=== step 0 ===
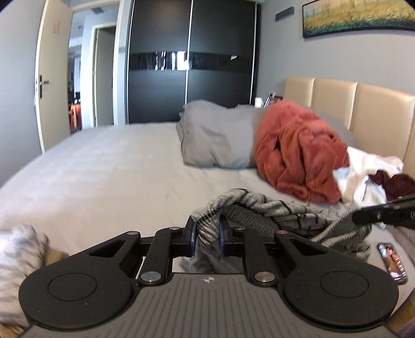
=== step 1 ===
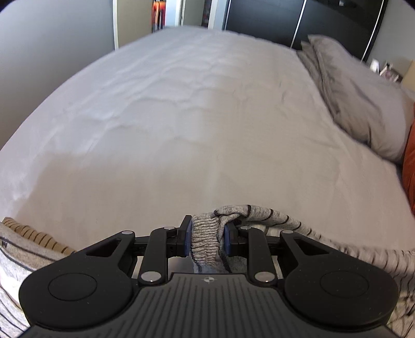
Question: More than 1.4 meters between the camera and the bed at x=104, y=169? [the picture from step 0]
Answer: no

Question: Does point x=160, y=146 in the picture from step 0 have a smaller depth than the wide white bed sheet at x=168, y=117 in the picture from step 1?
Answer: no

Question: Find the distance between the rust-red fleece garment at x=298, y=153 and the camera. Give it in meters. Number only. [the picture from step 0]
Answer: 0.617

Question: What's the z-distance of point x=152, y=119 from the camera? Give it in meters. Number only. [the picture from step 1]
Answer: 0.378

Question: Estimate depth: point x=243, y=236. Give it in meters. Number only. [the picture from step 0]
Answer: 0.098

